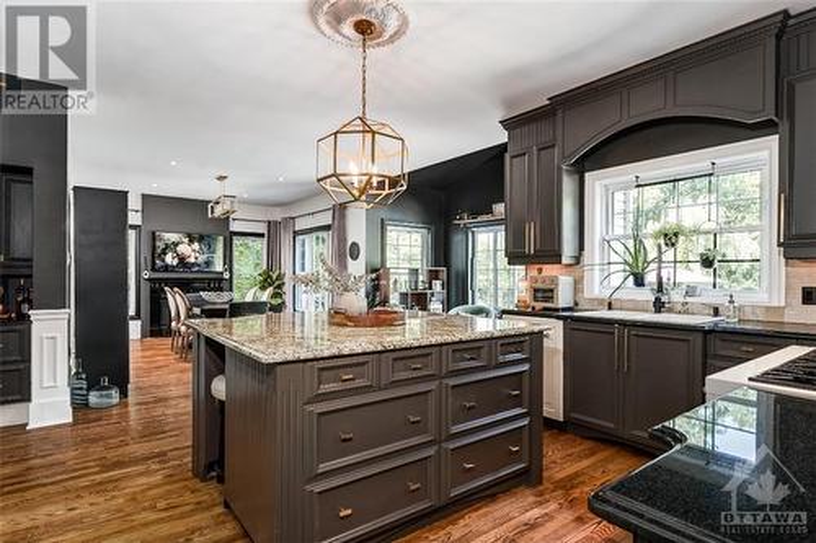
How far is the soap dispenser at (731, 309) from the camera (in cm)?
311.1
